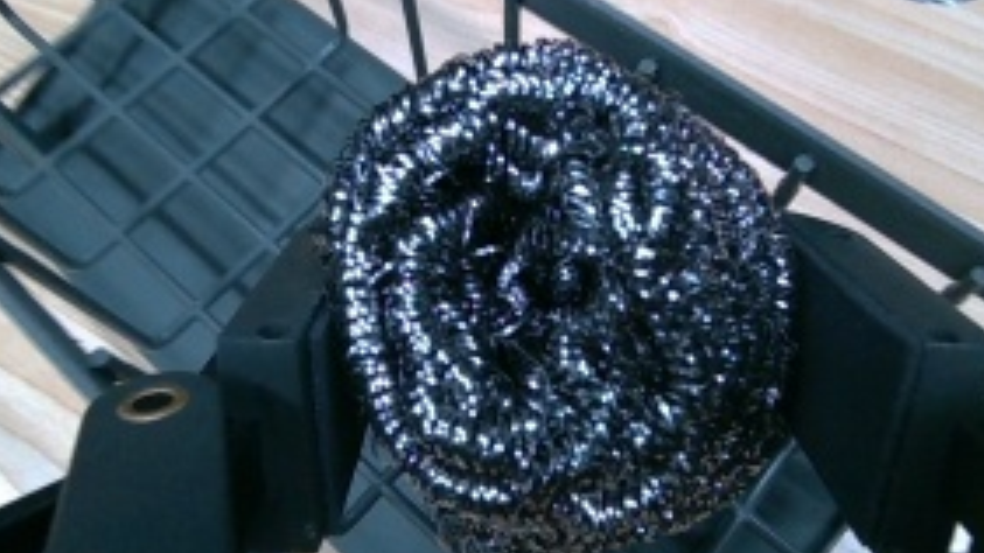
<question>Could a parallel gripper set to 1 in close around the round steel-wool scourer near [558, 246]?</question>
<answer>No.</answer>
